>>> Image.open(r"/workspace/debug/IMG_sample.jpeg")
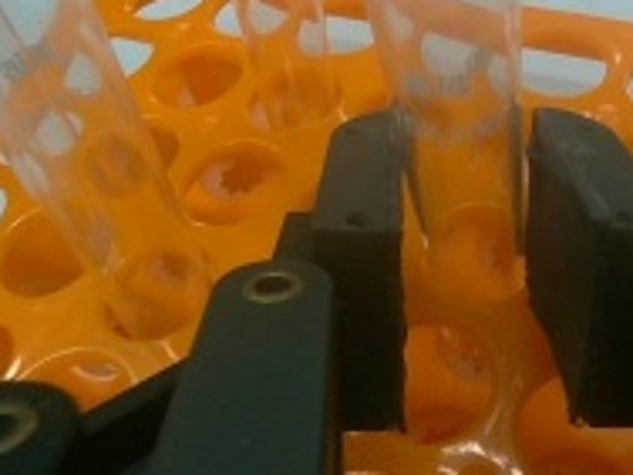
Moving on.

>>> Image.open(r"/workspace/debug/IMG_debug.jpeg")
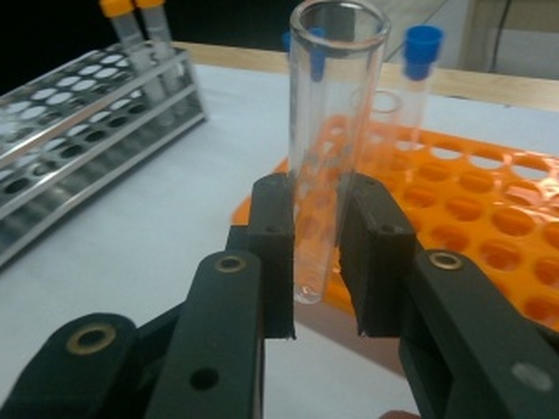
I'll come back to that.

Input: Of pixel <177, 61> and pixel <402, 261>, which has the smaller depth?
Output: pixel <402, 261>
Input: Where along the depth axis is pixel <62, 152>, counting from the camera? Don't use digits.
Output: thirty centimetres
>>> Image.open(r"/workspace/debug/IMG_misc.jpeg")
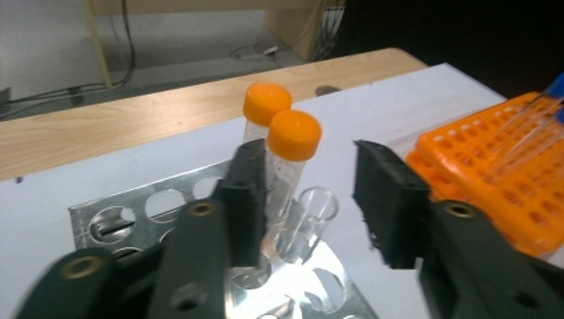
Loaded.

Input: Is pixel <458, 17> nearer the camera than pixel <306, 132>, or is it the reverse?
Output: pixel <306, 132>
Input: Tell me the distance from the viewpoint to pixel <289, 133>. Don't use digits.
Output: eleven centimetres
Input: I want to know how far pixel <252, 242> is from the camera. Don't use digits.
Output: eight centimetres
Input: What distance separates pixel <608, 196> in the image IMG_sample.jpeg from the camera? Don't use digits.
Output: eight centimetres
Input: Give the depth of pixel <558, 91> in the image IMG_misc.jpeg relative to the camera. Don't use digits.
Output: twenty-two centimetres
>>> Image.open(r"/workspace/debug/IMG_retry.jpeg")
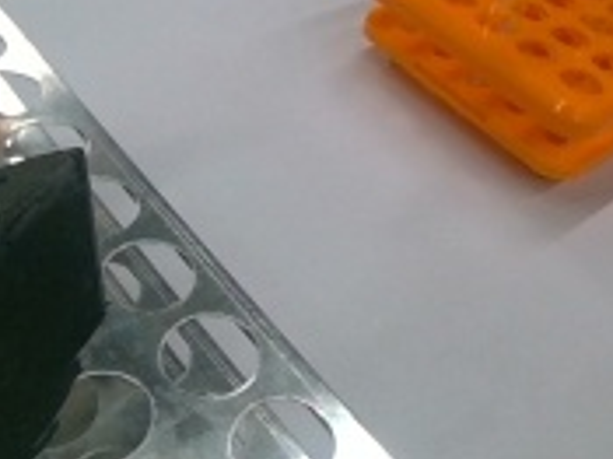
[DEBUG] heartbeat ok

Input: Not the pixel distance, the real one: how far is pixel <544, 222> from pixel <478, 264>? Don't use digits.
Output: four centimetres
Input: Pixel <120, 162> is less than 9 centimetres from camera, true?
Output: no
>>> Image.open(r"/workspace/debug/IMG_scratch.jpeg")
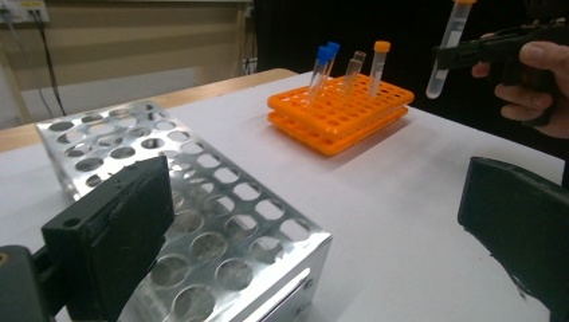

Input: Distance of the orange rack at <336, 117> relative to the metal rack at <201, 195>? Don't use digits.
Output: twenty-four centimetres
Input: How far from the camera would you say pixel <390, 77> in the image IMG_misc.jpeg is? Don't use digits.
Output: forty-eight centimetres
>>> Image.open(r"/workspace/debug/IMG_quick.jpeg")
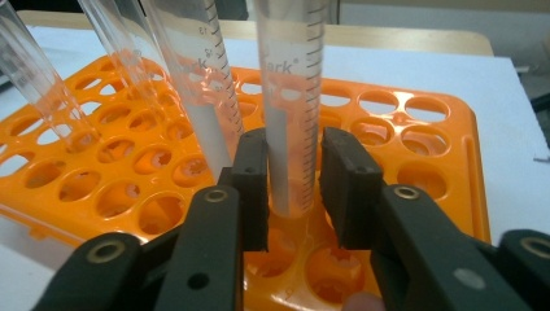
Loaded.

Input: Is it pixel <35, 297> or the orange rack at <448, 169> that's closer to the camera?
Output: the orange rack at <448, 169>
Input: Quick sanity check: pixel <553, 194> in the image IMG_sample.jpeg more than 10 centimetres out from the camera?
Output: no
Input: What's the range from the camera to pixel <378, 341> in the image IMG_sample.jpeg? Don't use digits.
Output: eight centimetres
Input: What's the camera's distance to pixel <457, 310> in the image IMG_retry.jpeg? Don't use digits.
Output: twenty-six centimetres
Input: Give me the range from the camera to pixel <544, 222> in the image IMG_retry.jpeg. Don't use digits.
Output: thirty centimetres
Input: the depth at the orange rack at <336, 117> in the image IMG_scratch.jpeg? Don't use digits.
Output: thirty-eight centimetres
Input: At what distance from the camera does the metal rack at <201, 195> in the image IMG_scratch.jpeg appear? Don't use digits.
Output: nineteen centimetres
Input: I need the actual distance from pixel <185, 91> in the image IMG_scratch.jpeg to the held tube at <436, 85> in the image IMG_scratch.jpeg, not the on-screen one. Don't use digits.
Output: forty-four centimetres
